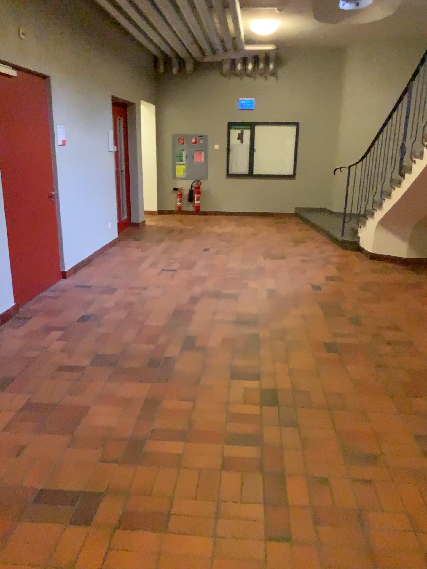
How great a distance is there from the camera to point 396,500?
2090 mm

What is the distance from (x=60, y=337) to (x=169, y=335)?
0.87 meters

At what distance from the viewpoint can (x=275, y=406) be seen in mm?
2834

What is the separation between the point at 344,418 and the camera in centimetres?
272

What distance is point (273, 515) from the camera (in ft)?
6.55

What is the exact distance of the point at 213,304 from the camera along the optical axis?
182 inches

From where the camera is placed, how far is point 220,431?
2590mm

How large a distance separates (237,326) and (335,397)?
4.31 ft

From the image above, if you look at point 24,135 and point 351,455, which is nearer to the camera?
point 351,455

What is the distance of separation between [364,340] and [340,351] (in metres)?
0.33

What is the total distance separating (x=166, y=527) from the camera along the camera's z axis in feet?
6.35

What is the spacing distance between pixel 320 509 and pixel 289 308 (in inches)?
102

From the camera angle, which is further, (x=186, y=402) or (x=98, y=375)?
(x=98, y=375)

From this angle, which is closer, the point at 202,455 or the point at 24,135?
the point at 202,455

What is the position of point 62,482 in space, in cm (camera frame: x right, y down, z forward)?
(-69, 94, 216)

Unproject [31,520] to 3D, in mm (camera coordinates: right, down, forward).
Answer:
(-749, 999, 1949)

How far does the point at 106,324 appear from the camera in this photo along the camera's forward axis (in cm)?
408

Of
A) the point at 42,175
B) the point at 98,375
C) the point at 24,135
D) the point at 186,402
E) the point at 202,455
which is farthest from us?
the point at 42,175

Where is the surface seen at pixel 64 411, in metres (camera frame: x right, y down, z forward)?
(-0.86, 0.77, 2.74)

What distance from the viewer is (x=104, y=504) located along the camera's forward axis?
2037 millimetres

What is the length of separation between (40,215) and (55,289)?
2.55ft

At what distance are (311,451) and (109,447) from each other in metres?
1.04

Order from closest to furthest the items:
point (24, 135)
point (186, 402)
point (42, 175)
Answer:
point (186, 402) → point (24, 135) → point (42, 175)
